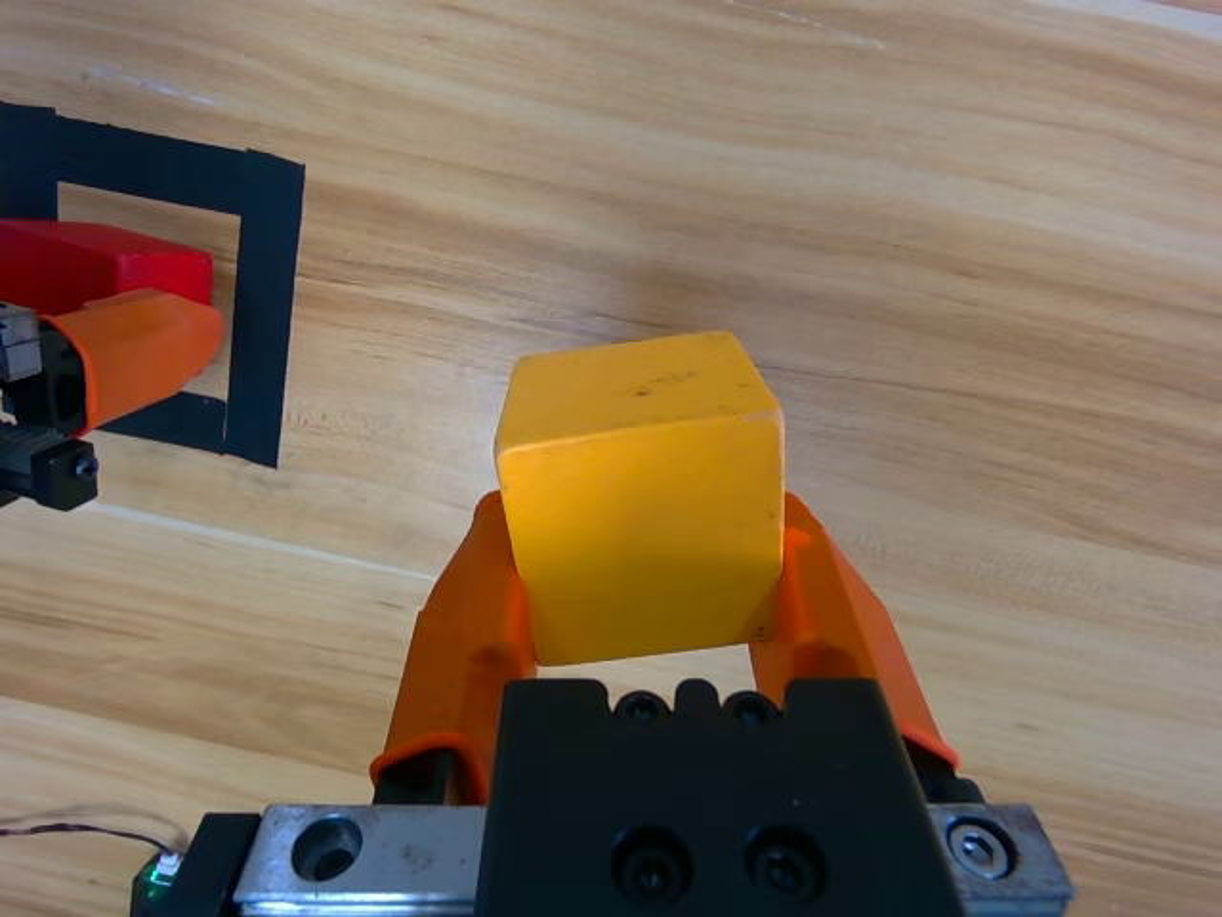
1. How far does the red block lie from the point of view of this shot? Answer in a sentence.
Its depth is about 205 mm.
